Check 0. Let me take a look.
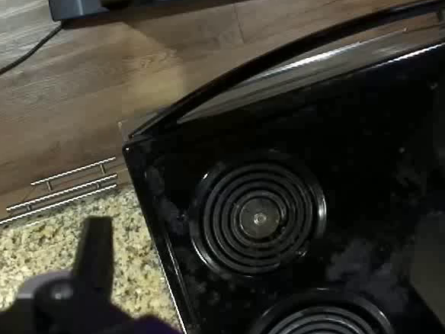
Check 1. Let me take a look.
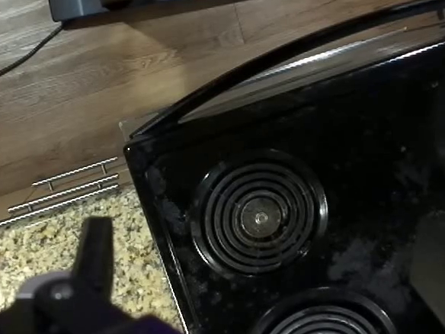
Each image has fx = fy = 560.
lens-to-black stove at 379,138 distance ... 0.740m
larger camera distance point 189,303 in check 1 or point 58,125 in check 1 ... point 58,125 in check 1
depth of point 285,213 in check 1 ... 0.723m
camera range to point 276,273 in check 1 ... 0.727m
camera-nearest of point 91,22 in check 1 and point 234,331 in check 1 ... point 234,331 in check 1
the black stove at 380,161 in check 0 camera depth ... 0.743m
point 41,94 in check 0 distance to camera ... 1.521m
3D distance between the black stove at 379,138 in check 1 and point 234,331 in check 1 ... 0.309m
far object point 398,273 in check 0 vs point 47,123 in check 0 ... point 47,123 in check 0
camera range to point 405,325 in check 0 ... 0.765m
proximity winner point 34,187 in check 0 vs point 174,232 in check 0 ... point 174,232 in check 0
